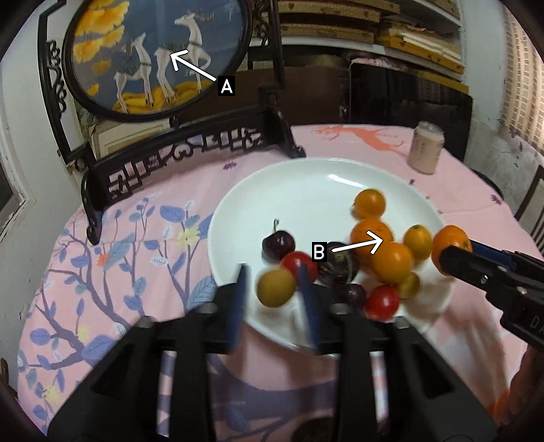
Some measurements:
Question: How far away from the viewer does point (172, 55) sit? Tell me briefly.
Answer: From the viewpoint of this photo, point (172, 55) is 21.6 cm away.

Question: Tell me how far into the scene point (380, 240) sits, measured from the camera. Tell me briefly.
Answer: From the viewpoint of this photo, point (380, 240) is 16.5 cm away.

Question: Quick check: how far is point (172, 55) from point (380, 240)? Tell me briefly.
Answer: As the crow flies, point (172, 55) to point (380, 240) is 36.0 cm.

